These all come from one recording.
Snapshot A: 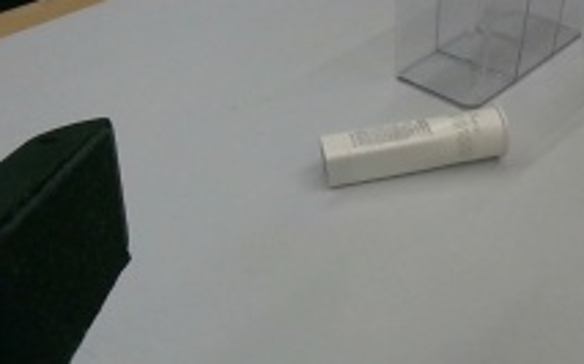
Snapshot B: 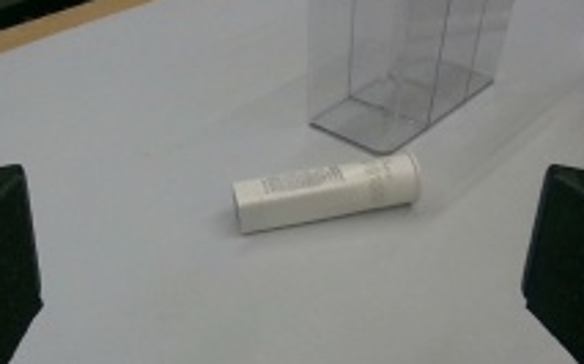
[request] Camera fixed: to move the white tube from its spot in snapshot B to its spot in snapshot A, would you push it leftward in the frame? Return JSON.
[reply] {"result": "no"}
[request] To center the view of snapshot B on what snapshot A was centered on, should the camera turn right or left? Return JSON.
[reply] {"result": "left"}
